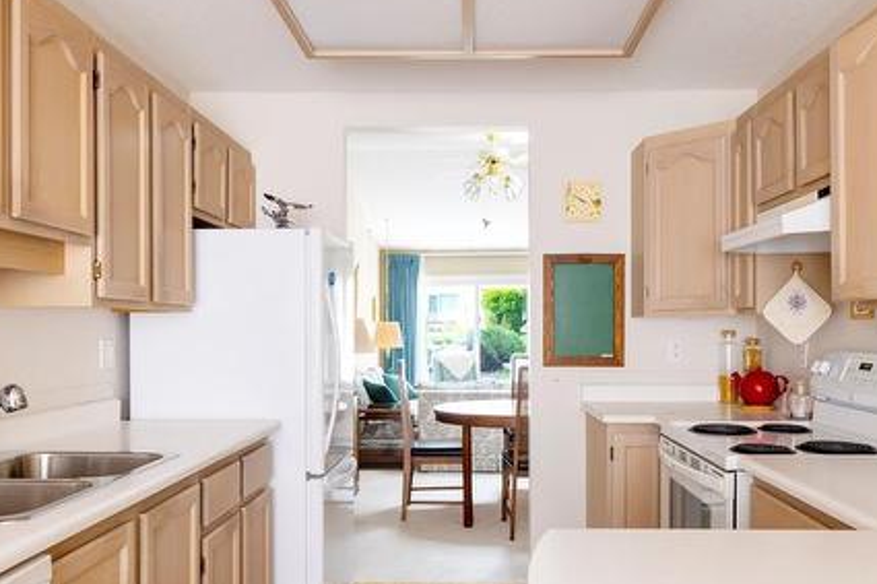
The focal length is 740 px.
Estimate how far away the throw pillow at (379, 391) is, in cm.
626.2
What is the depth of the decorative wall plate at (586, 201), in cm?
353.3
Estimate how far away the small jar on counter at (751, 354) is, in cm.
335.7
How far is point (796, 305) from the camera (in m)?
2.85
